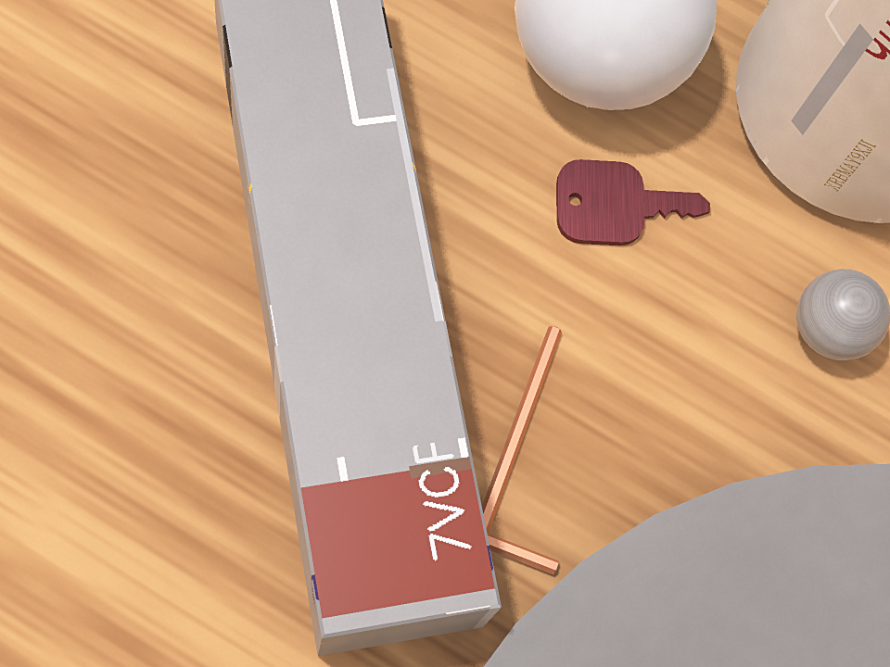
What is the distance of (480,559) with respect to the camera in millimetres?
389

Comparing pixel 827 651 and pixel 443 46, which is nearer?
pixel 827 651

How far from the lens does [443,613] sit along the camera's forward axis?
1.260 feet

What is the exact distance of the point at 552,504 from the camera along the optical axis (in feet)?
1.424

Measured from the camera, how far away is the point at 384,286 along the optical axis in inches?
16.07

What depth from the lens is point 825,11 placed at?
1.315 ft

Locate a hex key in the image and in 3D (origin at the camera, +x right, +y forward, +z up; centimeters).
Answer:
(511, 457), at (1.8, 43.3, -3.4)

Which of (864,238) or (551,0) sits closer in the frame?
(551,0)

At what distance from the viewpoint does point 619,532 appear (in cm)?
43.4

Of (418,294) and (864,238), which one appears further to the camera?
(864,238)

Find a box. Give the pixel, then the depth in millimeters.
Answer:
[354, 326], 404 millimeters

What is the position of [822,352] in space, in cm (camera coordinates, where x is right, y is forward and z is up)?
(10.5, 44.3, -0.5)

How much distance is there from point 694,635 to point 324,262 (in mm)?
136

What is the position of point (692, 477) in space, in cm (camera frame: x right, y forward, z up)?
(6.8, 44.1, -4.0)

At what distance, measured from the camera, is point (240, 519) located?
42.4 centimetres

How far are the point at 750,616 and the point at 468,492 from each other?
8.6cm

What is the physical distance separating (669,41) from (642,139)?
4.7 cm

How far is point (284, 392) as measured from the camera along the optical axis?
1.303 ft

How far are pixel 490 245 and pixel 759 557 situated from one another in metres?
0.115
